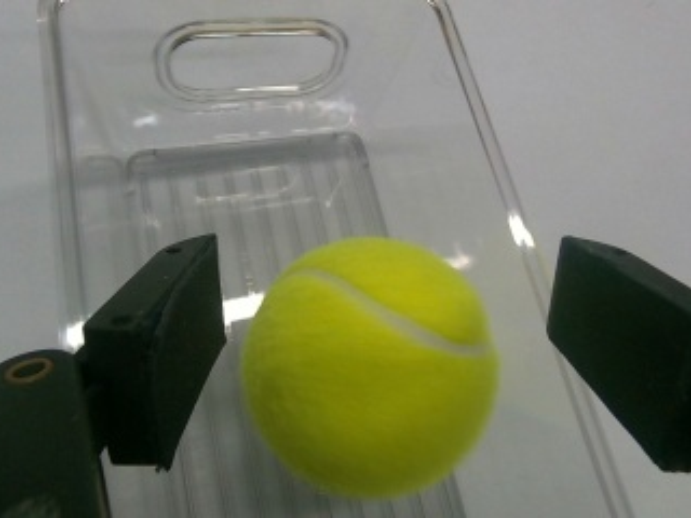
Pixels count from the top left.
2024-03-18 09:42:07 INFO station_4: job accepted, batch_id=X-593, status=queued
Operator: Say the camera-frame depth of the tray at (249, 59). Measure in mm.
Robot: about 204 millimeters
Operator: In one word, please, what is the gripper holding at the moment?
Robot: Nothing
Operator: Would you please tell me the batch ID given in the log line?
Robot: The batch ID is X-593.
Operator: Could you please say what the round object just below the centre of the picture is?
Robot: A yellow-green tennis ball
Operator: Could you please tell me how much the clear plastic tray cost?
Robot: Sorry, the photo can't show that.
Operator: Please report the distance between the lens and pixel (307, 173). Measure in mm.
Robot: about 191 millimeters
